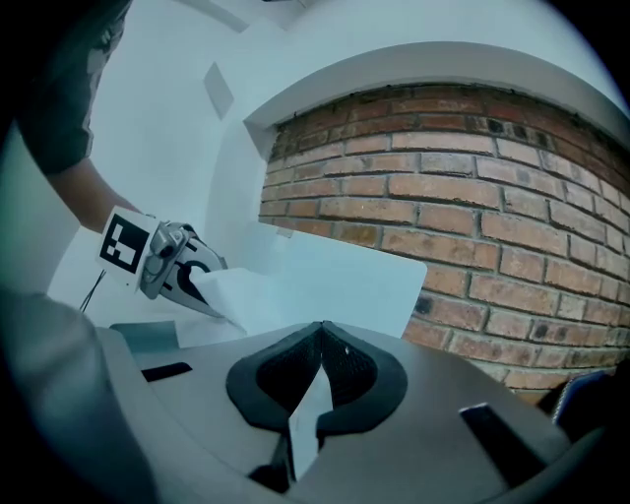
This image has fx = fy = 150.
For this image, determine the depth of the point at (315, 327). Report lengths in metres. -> 0.096 m
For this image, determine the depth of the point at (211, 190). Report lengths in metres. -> 0.424 m
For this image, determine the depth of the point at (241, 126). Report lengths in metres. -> 0.438 m
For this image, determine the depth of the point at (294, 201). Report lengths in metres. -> 0.452 m
